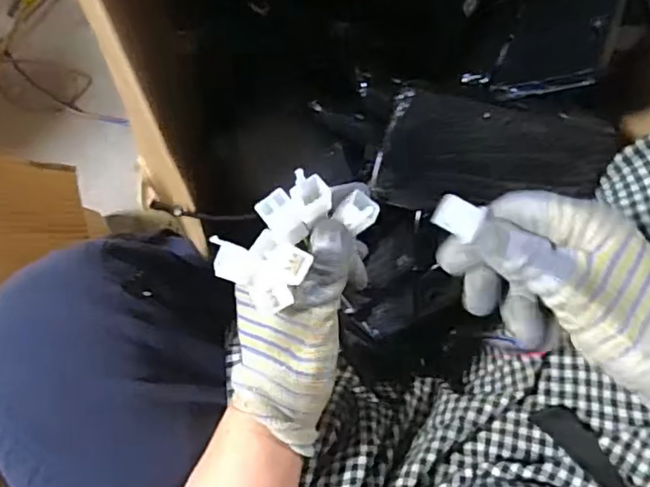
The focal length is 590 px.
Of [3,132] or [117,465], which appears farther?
[3,132]

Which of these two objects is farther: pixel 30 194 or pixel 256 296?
pixel 30 194

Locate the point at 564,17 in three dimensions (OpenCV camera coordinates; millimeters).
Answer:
(215, -203, 538)

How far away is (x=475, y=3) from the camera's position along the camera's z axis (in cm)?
55.0

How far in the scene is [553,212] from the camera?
0.295 m

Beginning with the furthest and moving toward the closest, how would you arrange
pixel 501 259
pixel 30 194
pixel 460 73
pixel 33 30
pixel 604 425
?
1. pixel 33 30
2. pixel 460 73
3. pixel 30 194
4. pixel 604 425
5. pixel 501 259

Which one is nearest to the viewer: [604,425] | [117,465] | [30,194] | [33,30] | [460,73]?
[117,465]

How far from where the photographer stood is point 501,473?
1.242ft

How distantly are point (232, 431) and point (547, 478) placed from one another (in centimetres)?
19.4

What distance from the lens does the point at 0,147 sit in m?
0.818

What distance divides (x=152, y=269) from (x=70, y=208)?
19.6cm

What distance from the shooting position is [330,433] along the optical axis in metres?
0.387

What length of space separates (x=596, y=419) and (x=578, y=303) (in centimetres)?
15.9

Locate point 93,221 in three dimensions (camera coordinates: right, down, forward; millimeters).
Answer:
(-304, -29, 761)

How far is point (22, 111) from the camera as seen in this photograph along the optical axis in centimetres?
82.7

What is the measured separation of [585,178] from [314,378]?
281 mm

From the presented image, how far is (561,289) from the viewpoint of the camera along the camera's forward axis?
11.02 inches

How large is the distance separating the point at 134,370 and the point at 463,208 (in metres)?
0.220

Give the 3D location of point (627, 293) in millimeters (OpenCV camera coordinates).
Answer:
(135, 23, 270)

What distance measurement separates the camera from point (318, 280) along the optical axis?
0.318m

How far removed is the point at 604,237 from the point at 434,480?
202 millimetres

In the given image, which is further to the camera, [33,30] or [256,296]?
[33,30]

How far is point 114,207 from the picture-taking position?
78.4 centimetres
